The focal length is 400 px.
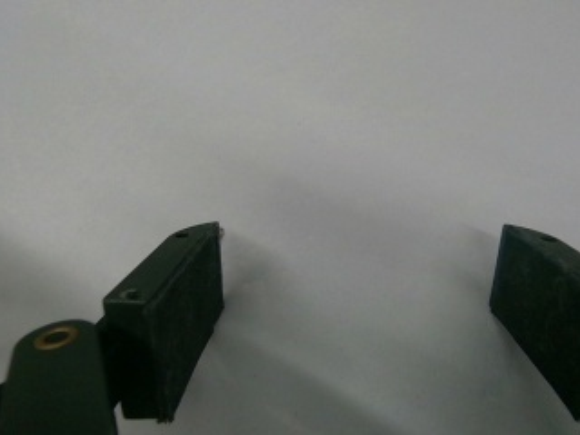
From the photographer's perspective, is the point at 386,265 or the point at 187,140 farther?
the point at 187,140

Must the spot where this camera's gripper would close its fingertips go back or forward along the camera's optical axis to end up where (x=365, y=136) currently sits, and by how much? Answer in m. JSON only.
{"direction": "forward", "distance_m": 0.019}

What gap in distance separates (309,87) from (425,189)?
2.27 inches

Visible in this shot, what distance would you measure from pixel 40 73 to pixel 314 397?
153 millimetres

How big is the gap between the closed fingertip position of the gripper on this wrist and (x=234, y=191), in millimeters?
38

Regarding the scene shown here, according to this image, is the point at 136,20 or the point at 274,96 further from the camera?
the point at 136,20

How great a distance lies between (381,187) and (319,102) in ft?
0.136

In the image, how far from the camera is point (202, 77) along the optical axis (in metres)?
0.150

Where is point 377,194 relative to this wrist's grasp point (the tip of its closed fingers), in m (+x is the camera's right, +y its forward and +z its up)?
(0.010, 0.007, 0.013)

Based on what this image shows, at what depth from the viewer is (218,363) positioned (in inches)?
3.82

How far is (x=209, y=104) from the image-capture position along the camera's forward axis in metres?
0.142

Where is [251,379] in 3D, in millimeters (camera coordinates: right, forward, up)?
(-9, 94, -39)

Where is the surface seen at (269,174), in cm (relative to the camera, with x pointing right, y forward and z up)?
(-0.6, 12.5, 1.3)

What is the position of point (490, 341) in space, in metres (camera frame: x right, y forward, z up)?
(0.050, 0.094, -0.031)

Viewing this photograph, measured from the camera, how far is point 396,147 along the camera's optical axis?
127mm

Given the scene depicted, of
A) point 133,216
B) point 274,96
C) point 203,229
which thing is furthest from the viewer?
point 274,96

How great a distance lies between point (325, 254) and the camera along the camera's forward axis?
110 millimetres

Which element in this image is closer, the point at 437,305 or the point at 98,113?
the point at 437,305

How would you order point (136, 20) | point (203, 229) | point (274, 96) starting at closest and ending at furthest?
1. point (203, 229)
2. point (274, 96)
3. point (136, 20)

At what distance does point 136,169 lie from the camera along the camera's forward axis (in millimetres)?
129

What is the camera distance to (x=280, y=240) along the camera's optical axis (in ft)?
0.371

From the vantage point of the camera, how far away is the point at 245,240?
11.4cm

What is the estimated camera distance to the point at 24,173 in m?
0.131

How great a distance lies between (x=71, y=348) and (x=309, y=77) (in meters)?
0.120

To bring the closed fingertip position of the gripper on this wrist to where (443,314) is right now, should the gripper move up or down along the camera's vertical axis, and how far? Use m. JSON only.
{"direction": "down", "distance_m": 0.018}

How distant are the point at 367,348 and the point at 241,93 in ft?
0.322

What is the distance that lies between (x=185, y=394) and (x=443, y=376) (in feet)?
0.201
